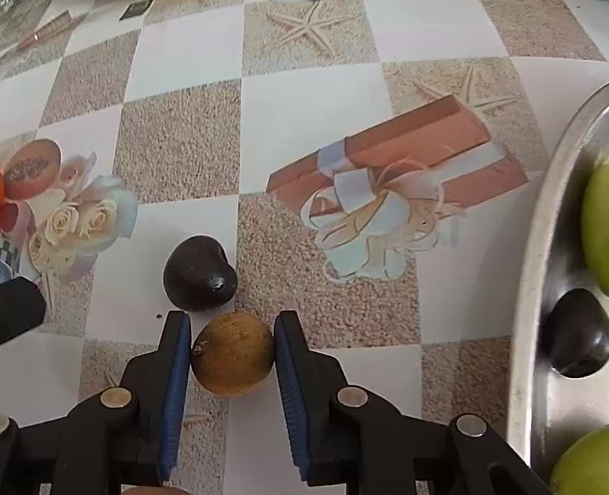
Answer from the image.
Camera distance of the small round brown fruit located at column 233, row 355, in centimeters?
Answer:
11.1 centimeters
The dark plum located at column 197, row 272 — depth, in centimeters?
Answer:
12.9 centimeters
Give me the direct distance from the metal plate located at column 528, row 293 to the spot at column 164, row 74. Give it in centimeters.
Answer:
18.9 centimeters
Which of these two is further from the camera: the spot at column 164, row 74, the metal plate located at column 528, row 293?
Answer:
The spot at column 164, row 74
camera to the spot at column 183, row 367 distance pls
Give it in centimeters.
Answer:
9.7 centimeters
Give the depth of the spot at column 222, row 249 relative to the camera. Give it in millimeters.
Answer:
138 millimeters
